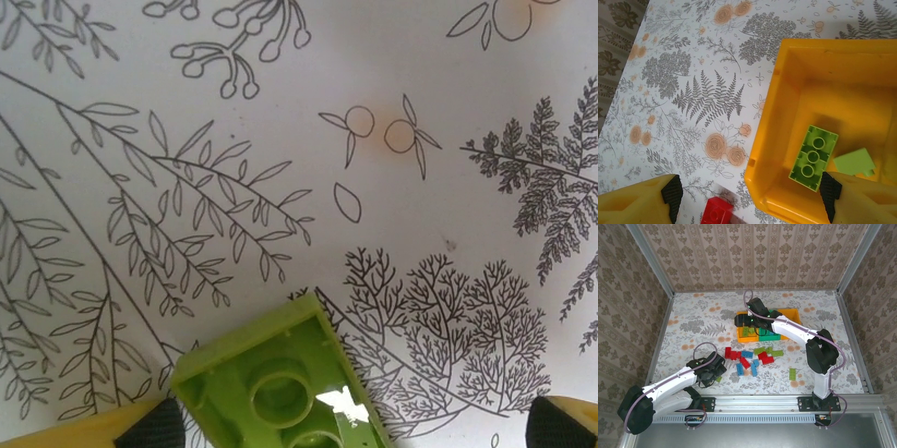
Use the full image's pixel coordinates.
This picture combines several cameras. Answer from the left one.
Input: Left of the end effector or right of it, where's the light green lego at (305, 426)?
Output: left
